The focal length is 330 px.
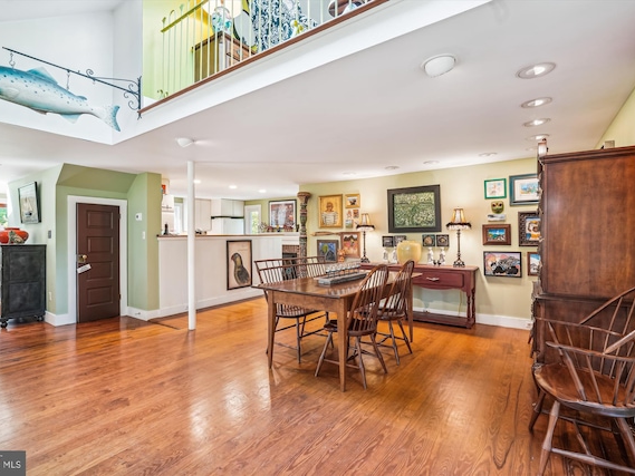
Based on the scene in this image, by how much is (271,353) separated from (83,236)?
3.71 metres

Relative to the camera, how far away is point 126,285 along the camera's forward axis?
5.26 meters

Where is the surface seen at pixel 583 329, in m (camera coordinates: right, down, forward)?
(1.76, 0.61, 2.24)

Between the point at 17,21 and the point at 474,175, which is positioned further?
the point at 474,175

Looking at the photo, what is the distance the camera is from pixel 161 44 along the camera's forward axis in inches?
140

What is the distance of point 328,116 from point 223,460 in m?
2.49

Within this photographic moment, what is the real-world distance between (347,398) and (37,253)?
4.91 meters

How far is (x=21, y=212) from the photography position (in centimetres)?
513

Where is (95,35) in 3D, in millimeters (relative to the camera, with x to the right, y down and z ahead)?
(-2463, -2249, 3542)

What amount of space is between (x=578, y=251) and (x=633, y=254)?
10.6 inches

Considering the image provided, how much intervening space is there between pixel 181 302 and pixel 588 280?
5.16 metres

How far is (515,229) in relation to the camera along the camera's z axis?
4.46 m

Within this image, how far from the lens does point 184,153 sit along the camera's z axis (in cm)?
386

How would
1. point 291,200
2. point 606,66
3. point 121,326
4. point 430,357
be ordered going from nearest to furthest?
1. point 606,66
2. point 430,357
3. point 121,326
4. point 291,200

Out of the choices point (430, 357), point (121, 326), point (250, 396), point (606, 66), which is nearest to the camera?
point (606, 66)

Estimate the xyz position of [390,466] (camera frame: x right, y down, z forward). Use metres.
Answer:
(0.39, 1.22, 1.77)

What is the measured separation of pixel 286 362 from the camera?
3.20m

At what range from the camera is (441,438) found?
202 cm

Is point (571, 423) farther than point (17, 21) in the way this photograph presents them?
No

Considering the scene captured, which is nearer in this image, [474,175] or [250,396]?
[250,396]

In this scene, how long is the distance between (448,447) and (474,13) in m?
2.27

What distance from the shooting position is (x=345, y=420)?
220 cm

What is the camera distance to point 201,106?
254 centimetres
